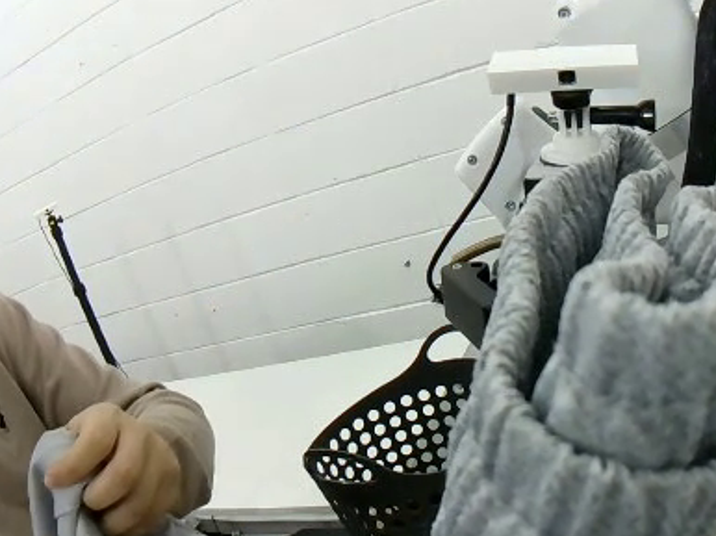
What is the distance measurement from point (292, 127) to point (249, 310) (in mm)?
589

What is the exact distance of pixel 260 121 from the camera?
183.8 cm

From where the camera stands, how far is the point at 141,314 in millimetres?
2214

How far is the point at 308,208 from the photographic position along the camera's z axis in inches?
73.90

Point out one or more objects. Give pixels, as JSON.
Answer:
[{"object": "bunched fabric", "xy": [616, 425]}]

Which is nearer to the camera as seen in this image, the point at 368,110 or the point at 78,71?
the point at 368,110

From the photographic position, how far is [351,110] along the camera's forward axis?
5.723ft

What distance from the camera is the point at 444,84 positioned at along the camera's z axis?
64.81 inches

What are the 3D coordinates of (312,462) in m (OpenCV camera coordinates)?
(-0.050, 0.201, 0.677)

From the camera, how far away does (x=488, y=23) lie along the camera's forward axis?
1.563 meters

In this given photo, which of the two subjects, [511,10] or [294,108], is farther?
[294,108]

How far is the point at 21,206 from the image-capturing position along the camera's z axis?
2240mm

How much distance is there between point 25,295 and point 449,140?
1725 millimetres

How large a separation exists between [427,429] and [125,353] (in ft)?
5.868

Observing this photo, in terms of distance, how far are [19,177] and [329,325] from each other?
126.4 centimetres

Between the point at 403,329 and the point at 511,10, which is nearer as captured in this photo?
the point at 511,10

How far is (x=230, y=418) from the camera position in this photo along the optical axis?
4.550 feet

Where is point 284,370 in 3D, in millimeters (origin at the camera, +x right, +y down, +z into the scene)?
(-173, 236, 1552)
